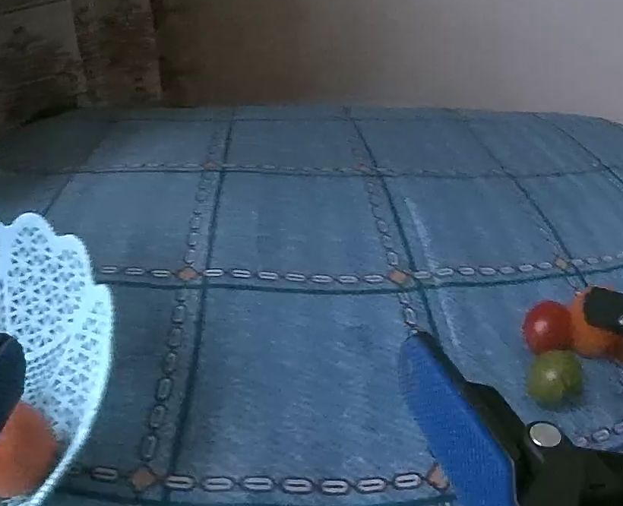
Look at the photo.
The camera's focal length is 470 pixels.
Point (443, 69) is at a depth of 1111 millimeters.
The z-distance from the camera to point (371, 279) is 284 millimeters.
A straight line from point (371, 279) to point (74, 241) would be 171 millimeters long.
